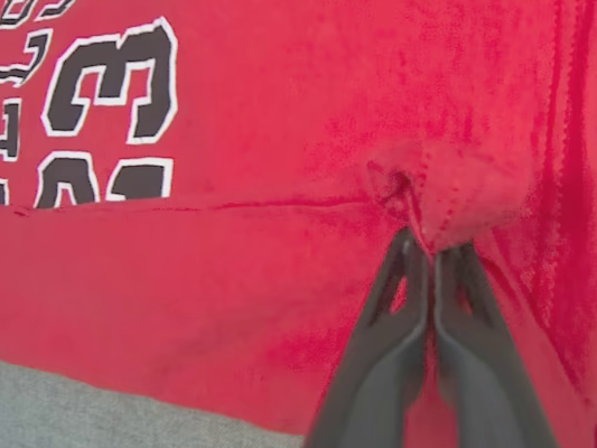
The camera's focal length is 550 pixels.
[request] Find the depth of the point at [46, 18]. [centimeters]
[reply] Seen from the camera, the point at [46, 18] lies at a depth of 26.6 centimeters.
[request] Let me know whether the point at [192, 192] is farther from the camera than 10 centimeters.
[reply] Yes
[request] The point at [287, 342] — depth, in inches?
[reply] Looking through the camera, the point at [287, 342] is about 6.2 inches away.
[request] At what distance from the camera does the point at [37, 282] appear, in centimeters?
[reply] The camera is separated from the point at [37, 282] by 22.8 centimeters.
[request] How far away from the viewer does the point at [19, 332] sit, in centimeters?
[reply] Seen from the camera, the point at [19, 332] lies at a depth of 23.8 centimeters.
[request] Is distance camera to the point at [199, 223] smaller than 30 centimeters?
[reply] Yes
